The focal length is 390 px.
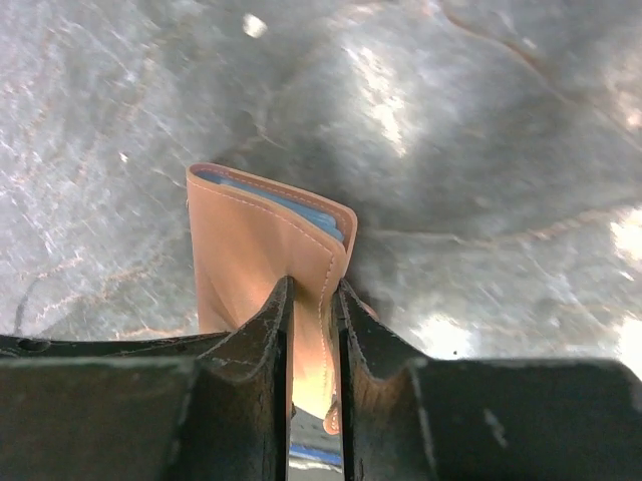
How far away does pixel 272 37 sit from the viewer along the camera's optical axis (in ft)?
0.418

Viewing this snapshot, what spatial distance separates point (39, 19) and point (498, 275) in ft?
0.706

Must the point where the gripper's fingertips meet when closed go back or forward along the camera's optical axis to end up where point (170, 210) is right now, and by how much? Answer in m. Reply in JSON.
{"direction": "forward", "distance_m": 0.041}

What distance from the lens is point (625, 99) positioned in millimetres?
95

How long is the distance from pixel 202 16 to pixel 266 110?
3.8cm

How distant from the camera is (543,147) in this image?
0.108 m

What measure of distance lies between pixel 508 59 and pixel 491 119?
0.052 ft

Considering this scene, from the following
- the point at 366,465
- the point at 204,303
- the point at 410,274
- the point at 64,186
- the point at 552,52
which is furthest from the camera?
the point at 64,186

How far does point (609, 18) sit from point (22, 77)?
0.240 metres

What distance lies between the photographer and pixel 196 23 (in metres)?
0.137

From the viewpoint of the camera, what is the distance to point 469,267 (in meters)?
0.134

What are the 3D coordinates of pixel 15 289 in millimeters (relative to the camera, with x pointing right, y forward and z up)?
(-256, 328, -40)

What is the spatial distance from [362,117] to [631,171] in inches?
2.96

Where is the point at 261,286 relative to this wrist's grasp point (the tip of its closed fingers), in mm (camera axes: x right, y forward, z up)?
(-21, 11, 0)

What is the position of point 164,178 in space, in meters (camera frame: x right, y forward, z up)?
(-0.072, 0.182, 0.029)

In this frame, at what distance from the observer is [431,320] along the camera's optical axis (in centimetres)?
15.2

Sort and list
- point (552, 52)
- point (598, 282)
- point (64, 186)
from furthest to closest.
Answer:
1. point (64, 186)
2. point (598, 282)
3. point (552, 52)

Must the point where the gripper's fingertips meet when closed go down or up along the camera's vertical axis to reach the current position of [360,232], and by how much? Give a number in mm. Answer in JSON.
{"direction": "up", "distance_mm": 21}

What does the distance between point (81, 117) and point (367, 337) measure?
0.588 ft

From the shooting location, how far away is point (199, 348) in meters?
0.167

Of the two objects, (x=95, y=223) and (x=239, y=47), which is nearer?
(x=239, y=47)

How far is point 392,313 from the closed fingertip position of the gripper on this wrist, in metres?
0.035

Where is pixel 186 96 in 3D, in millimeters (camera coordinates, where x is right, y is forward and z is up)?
(-53, 154, 57)

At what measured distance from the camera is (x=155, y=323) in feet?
0.814

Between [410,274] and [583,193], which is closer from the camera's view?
[583,193]

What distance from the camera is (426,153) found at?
0.123 meters

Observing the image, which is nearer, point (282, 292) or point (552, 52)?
point (552, 52)
